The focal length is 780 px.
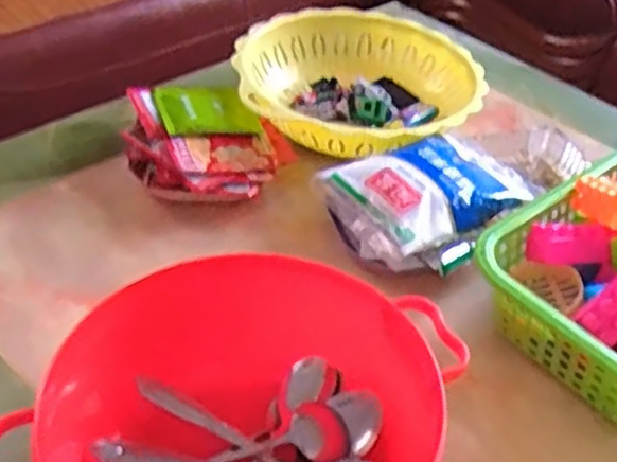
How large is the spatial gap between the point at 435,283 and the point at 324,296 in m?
0.147

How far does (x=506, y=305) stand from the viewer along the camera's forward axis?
559 mm

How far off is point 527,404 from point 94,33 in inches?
34.51

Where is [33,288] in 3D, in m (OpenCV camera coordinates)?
(-0.204, 0.042, 0.605)

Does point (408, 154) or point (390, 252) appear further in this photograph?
point (408, 154)

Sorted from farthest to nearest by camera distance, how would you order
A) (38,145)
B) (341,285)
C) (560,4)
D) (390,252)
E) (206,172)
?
(560,4)
(38,145)
(206,172)
(390,252)
(341,285)

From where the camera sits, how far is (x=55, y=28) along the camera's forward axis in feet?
3.692

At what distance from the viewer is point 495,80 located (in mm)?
951

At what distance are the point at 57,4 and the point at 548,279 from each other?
841 millimetres

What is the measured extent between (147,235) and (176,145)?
82mm

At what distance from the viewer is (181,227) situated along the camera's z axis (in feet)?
2.193

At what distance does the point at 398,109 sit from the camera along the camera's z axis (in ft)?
2.614

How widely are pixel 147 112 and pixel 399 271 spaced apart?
0.272 m

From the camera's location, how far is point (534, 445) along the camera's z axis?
0.528 meters

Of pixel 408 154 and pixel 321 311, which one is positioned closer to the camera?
pixel 321 311

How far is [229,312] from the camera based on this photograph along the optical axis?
52.2cm

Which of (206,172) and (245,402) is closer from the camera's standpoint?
(245,402)

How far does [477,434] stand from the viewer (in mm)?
524

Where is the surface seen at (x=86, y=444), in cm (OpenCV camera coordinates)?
(-13.1, 12.6, 48.3)

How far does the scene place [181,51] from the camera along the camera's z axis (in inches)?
50.57

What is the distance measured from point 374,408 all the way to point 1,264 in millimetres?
316

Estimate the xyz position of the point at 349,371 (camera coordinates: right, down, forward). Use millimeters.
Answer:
(28, 95, 535)

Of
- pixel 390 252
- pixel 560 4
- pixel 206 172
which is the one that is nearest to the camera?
pixel 390 252
